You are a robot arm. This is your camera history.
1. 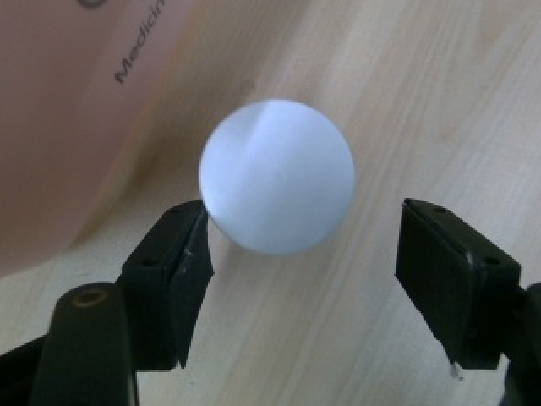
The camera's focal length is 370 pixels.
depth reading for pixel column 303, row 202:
8.4 cm
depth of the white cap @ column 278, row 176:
8.3 cm
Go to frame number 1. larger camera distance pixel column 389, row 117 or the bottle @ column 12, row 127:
Pixel column 389, row 117
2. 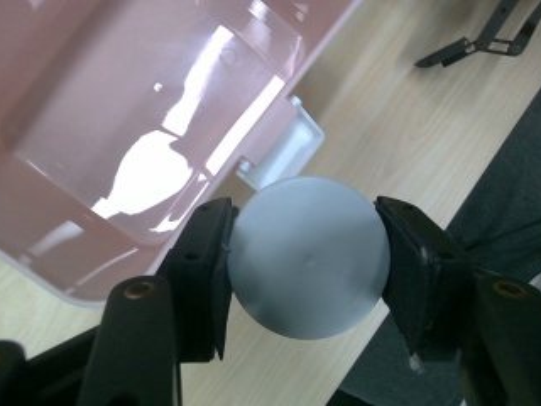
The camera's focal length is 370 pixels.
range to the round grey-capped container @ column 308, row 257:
8.8 cm
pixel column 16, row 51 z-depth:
24.6 cm
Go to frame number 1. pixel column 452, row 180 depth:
15.5 cm
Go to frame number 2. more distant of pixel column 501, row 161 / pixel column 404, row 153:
Pixel column 501, row 161
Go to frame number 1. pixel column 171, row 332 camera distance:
6.9 cm
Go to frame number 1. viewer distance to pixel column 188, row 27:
14.8 cm
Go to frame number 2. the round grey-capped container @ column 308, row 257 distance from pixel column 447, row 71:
29.4 cm
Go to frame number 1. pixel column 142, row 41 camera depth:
11.9 cm
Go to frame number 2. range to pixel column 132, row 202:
27.4 cm
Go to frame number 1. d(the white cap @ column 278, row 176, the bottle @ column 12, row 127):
6.0 cm
